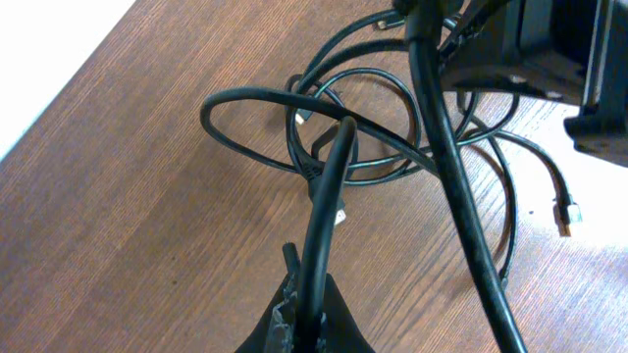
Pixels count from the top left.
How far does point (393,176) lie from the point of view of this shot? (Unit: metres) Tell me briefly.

Point (393,176) is at a depth of 0.305 meters.

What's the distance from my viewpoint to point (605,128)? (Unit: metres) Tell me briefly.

Point (605,128) appears at a camera distance of 0.076 meters.

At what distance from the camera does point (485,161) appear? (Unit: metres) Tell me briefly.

Measured from the camera, point (485,161) is 0.312 meters away.

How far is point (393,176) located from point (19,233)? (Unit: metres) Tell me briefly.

The distance of point (393,176) from point (19,233) is about 0.365 meters.

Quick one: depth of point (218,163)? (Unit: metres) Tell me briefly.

The depth of point (218,163) is 0.311 meters.

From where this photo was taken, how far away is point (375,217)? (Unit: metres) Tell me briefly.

Point (375,217) is at a depth of 0.307 meters.

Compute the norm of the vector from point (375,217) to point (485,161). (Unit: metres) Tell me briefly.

Straight-line distance, point (375,217) to point (485,161): 0.122 meters.

